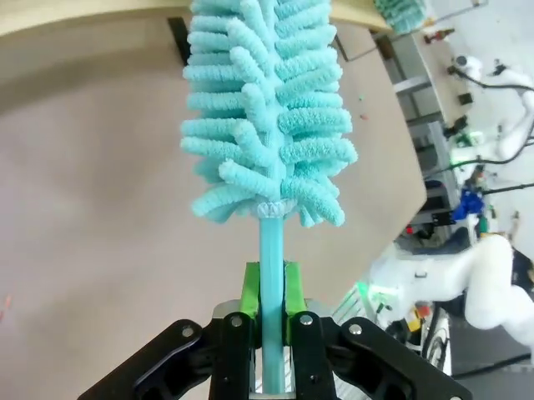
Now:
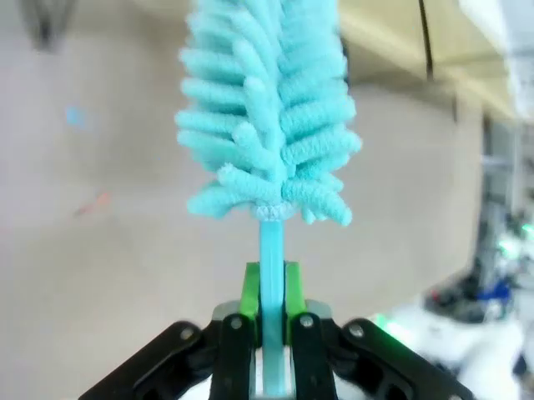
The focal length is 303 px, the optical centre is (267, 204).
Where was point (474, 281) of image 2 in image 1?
[445, 205]
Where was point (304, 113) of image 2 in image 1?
moved
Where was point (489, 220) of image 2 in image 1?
[434, 142]
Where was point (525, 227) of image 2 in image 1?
[473, 134]
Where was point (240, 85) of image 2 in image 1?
moved
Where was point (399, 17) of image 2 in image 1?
out of view
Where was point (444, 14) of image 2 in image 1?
out of view
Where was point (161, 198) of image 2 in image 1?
[56, 281]
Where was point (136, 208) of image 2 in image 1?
[39, 301]
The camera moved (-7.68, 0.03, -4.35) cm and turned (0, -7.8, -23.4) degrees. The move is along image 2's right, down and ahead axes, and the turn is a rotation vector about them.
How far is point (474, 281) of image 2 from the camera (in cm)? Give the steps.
In image 1: (445, 205)
Lens distortion: too large to triangulate
Depth by eye ≈ 156.8 cm
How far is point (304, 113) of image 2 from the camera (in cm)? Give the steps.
In image 1: it moved, so can't triangulate
Depth by eye ≈ 10.7 cm
